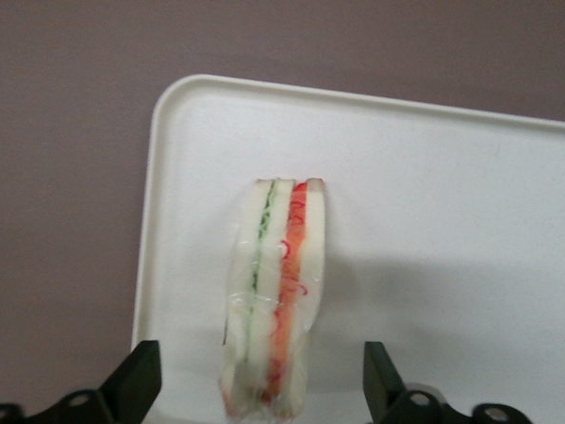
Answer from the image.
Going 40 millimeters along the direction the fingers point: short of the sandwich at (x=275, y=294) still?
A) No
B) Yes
A)
